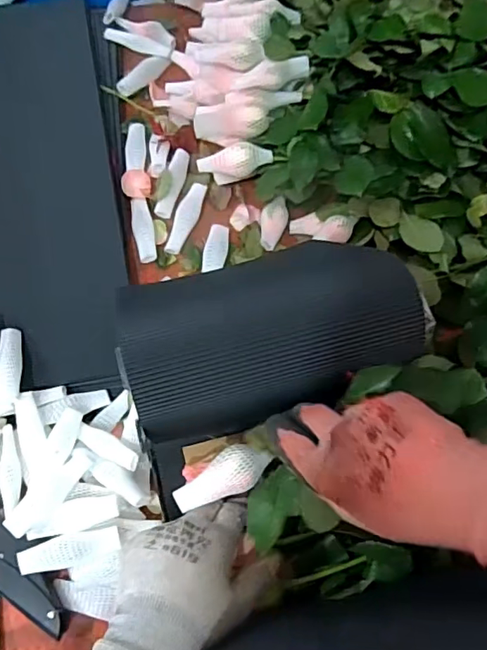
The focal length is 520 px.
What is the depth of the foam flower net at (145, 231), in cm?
59.8
